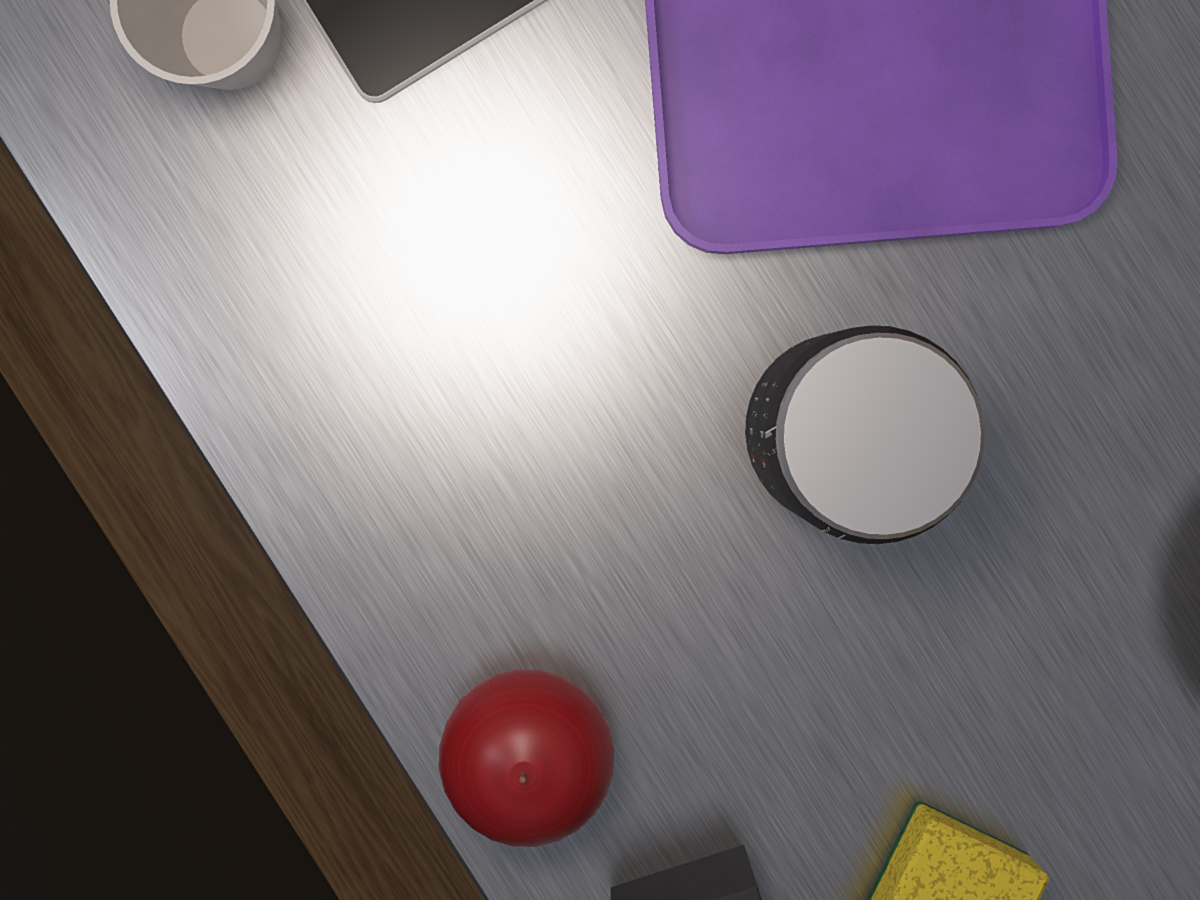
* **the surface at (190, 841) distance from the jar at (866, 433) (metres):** 0.911
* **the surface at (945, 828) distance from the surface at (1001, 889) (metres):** 0.037
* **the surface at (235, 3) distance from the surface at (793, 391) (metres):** 0.327
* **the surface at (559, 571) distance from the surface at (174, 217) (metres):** 0.243
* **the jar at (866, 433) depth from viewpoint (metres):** 0.728
